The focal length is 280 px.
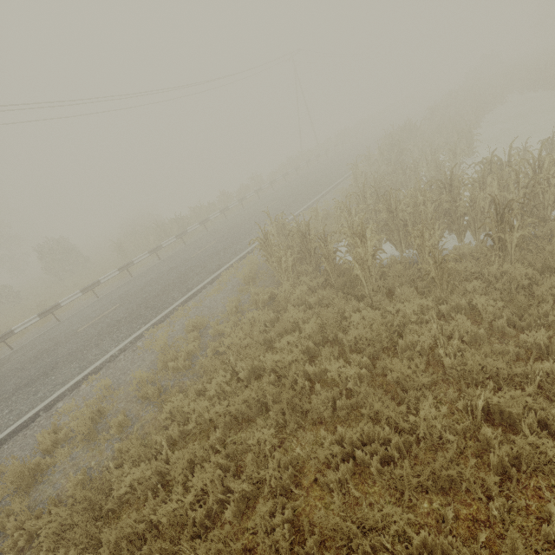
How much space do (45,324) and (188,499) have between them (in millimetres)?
15350

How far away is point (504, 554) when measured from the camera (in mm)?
2518

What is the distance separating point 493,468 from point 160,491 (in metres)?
4.51

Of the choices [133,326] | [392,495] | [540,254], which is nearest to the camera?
[392,495]

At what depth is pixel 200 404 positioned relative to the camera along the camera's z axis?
16.5ft

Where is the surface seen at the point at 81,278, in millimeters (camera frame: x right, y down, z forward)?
(-14444, 96, 20406)

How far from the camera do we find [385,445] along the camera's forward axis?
380cm

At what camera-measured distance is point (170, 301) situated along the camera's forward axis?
10391mm

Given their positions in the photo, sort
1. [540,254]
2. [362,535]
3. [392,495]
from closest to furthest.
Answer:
[362,535]
[392,495]
[540,254]

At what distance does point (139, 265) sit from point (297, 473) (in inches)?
685

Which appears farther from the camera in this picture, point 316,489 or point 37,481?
point 37,481

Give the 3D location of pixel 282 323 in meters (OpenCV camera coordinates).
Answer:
(0.11, 1.05, 6.27)

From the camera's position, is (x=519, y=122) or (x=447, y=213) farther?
(x=519, y=122)

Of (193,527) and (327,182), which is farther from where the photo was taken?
(327,182)

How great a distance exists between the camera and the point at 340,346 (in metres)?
5.80

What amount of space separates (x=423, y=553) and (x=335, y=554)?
0.93 meters

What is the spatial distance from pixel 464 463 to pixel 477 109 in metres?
23.1

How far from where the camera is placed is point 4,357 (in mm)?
11695

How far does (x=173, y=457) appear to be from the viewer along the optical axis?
4539mm

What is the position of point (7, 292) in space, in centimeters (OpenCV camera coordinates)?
(-2158, 121, 2217)

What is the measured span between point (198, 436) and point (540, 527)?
15.5 feet

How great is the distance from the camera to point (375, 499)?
3.39m
